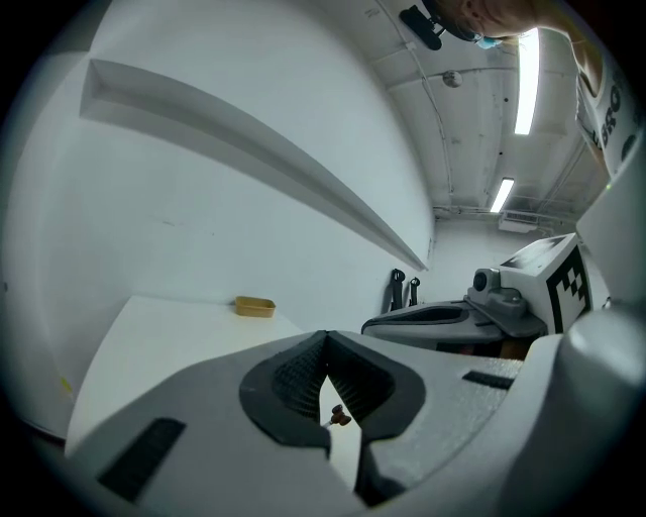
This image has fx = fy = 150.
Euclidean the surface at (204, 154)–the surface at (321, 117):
0.595 meters
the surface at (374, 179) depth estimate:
1.070 meters
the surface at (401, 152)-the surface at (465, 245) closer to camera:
The surface at (401, 152)
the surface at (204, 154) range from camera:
0.443 meters
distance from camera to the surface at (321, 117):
0.632 meters
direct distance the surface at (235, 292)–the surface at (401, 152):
2.116 meters
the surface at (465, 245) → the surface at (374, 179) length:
4.565 meters
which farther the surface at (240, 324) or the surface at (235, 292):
The surface at (235, 292)
